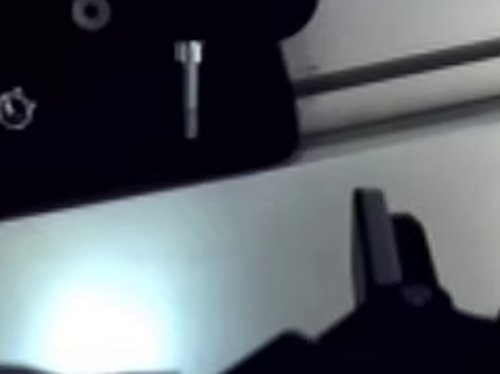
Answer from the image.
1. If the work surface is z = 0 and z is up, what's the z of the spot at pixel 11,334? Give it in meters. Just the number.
0.000
